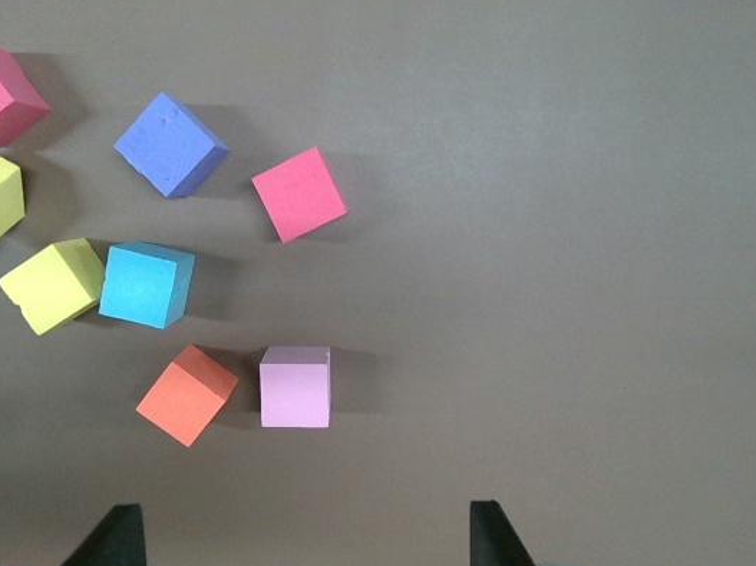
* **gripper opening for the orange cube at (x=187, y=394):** 5.9 cm
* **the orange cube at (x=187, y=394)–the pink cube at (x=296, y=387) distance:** 9.7 cm
